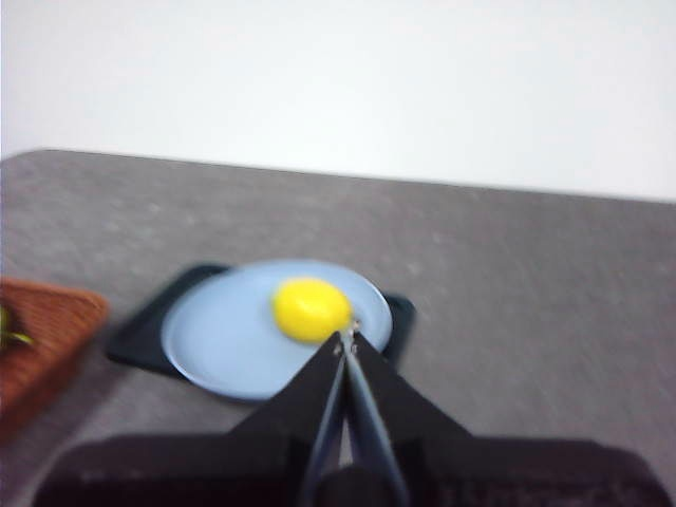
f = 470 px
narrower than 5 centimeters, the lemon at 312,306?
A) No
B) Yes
A)
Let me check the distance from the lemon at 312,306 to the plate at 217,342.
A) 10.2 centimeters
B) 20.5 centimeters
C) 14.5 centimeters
A)
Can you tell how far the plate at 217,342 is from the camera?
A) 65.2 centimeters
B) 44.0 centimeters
B)
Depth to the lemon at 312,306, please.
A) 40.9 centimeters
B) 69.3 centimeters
A)
